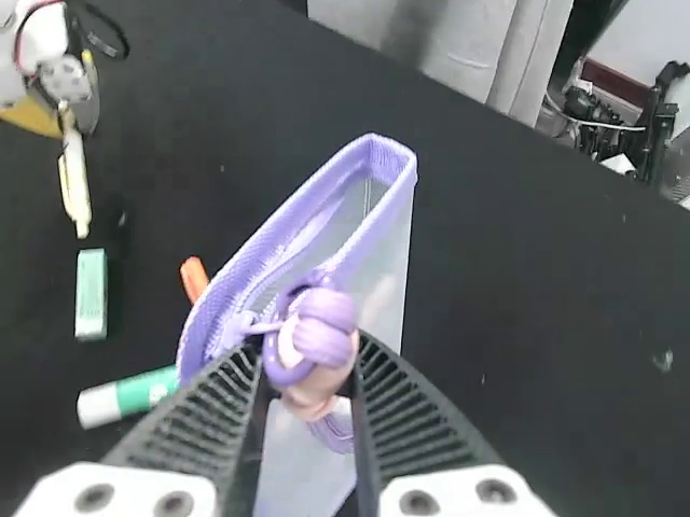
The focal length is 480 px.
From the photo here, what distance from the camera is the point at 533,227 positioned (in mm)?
448

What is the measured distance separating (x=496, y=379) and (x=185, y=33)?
1.404 ft

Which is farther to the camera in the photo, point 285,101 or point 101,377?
point 285,101

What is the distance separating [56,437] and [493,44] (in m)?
0.60

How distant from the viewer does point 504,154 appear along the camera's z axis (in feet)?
1.58

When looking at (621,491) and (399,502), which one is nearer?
(399,502)

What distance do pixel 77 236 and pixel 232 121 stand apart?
0.536 ft

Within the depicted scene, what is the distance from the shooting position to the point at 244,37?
0.49 metres

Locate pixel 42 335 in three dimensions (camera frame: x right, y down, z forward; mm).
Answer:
(-206, 51, 321)

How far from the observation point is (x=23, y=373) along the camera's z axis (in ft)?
1.01

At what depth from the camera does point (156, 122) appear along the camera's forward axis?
422 millimetres

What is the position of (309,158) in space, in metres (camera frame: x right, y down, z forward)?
(-0.040, -0.090, 0.434)

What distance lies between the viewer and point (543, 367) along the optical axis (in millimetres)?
386

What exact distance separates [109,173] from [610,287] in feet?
1.43

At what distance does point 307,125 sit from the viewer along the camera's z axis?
0.45m

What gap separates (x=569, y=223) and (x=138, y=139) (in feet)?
1.29

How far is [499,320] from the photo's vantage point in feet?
1.31

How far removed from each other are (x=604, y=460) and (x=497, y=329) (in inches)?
4.72

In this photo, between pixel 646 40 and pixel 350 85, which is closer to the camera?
pixel 350 85

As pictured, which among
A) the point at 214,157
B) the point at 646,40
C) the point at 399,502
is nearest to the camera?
the point at 399,502

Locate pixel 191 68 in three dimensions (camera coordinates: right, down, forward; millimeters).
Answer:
(-154, -179, 457)

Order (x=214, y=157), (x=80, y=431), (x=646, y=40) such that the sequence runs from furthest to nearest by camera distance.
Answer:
(x=646, y=40)
(x=214, y=157)
(x=80, y=431)

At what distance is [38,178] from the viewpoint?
0.37 meters
